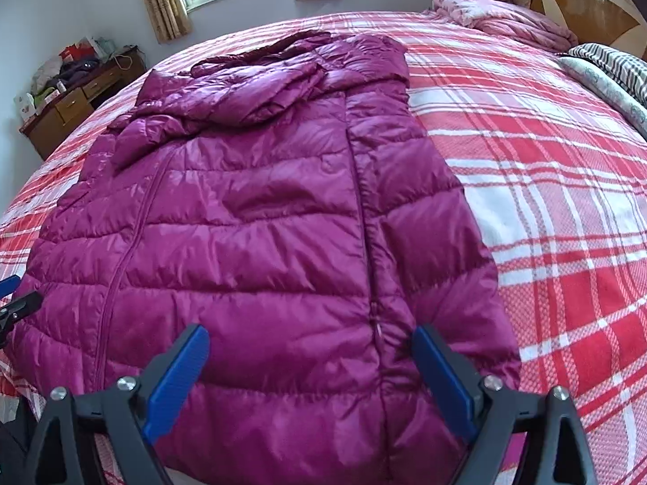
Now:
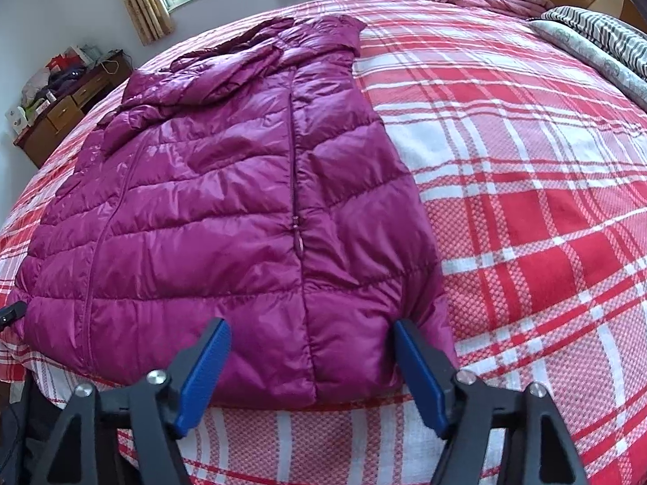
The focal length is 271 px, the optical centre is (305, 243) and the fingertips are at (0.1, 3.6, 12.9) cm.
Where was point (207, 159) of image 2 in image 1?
[251, 203]
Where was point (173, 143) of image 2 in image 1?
[203, 171]
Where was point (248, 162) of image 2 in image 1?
[310, 221]
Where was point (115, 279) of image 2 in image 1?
[137, 346]
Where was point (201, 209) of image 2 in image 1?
[253, 278]
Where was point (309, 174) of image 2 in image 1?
[387, 251]
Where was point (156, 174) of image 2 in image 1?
[183, 210]
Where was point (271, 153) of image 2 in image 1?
[337, 211]
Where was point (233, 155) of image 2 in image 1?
[287, 204]
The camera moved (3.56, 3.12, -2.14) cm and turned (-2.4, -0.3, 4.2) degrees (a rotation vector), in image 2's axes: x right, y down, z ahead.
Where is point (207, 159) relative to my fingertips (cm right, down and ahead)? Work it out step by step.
Match in image 1: (251, 203)
Lens distortion: too large to triangulate
Depth: about 17.2 cm
Right of the camera: about -6.8 cm
Down from the camera: about -5.8 cm
Offset = (right, down, depth) - fingertips = (-6.8, -5.8, 17.2) - (0.1, 3.6, 12.9) = (-6.9, -9.4, 4.3) cm
Between the fingers? no
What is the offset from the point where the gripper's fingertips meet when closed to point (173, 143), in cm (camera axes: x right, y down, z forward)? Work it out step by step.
Match in image 1: (203, 171)
Lens distortion: too large to triangulate
Depth: about 19.4 cm
Right of the camera: about -10.9 cm
Down from the camera: about -8.4 cm
Offset = (right, down, depth) - fingertips = (-10.9, -8.4, 19.4) - (0.1, 3.6, 12.9) = (-11.0, -12.0, 6.5) cm
Between the fingers? no
